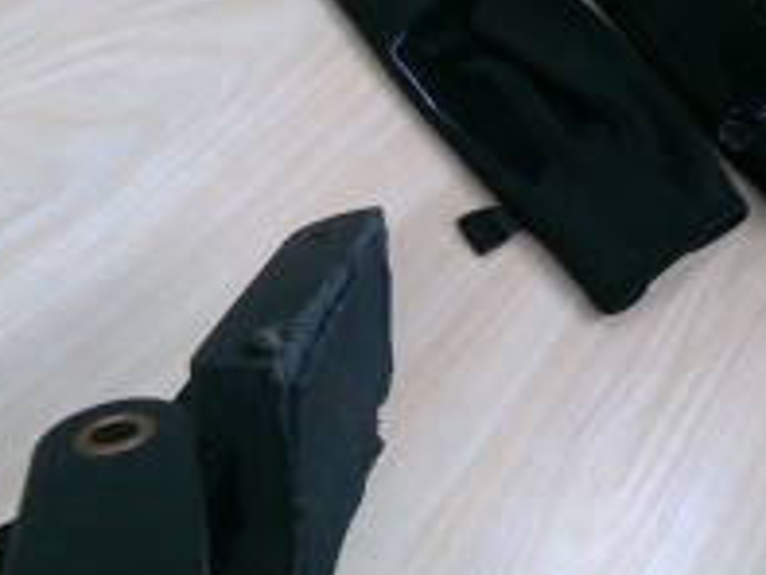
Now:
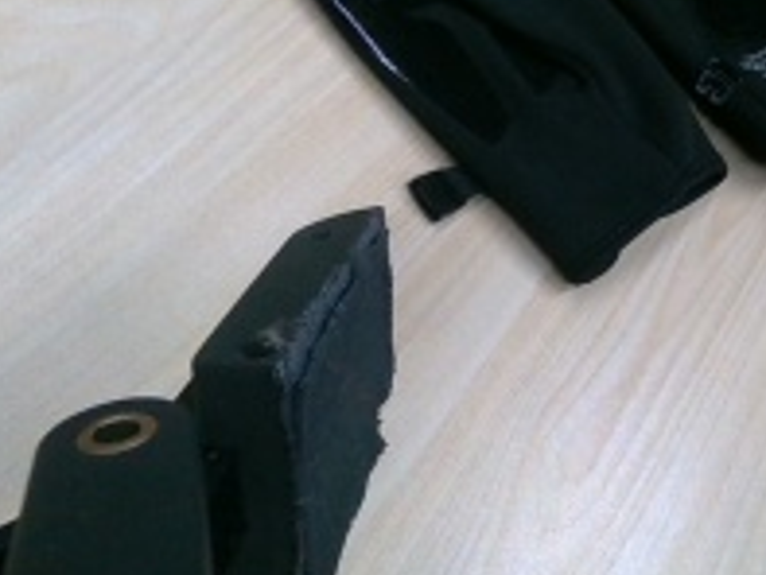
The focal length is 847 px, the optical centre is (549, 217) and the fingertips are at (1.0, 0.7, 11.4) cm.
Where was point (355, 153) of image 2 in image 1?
[410, 192]
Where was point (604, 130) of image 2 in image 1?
[634, 173]
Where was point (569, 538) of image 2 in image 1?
[602, 545]
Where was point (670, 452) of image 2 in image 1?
[694, 470]
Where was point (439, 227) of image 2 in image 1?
[484, 260]
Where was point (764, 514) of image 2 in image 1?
out of view
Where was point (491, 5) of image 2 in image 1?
[532, 58]
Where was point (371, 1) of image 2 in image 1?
[425, 56]
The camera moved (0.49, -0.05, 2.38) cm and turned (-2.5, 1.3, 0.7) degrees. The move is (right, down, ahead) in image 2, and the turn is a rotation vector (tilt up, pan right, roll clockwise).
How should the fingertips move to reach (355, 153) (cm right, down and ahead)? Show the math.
In image 1: (410, 192)
Lens distortion: small
With the camera's turn undone = (410, 192) rotated by (2.5, -1.3, -0.7) degrees = (389, 157)
Parallax in x = 389 − 355 = 34 px
Pixels from centre = 389 − 549 = -160 px
Depth = (focal length × move right − pixels from centre × move ahead) / parallax = (847 × 0.49 − (-160) × 2.38) / 34 = (415.03 − (-380.8)) / 34 = 795.83 / 34 = 23.4 cm
Right of the camera = (x − centre x) × depth / focal length = (355 − 549) × 23.4 / 847 = -5.4 cm
Down from the camera = (y − centre y) × depth / focal length = (153 − 217) × 23.4 / 847 = -1.8 cm
Offset = (right, down, depth) − fingertips = (-5.4, -1.8, 23.4) − (1.0, 0.7, 11.4) = (-6.4, -2.5, 12.0) cm
Between the fingers? no
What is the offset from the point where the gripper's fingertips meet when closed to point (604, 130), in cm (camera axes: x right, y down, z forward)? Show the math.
In image 1: (634, 173)
Lens distortion: small, but the parallax is too slight for a reliable depth
Depth by eye ≈ 26.3 cm
Right of the camera = (x − centre x) × depth / focal length = (604 − 549) × 26.3 / 847 = 1.7 cm
Down from the camera = (y − centre y) × depth / focal length = (130 − 217) × 26.3 / 847 = -2.7 cm
Offset = (right, down, depth) − fingertips = (1.7, -2.7, 26.3) − (1.0, 0.7, 11.4) = (0.7, -3.4, 14.9) cm
Between the fingers? no
